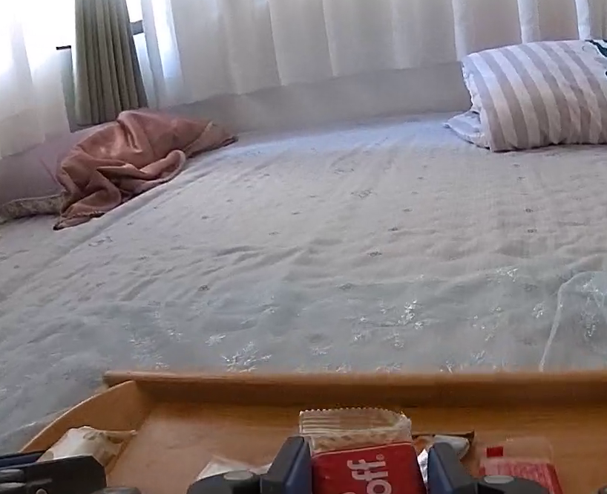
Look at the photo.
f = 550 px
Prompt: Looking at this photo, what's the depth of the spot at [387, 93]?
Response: That's 154.1 cm.

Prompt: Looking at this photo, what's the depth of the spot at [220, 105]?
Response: That's 169.0 cm.

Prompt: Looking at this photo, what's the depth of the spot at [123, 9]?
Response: That's 154.9 cm.

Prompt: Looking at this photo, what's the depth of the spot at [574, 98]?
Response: That's 94.9 cm.

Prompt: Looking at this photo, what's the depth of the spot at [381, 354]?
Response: That's 36.6 cm.

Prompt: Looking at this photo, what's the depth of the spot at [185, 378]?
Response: That's 33.8 cm.

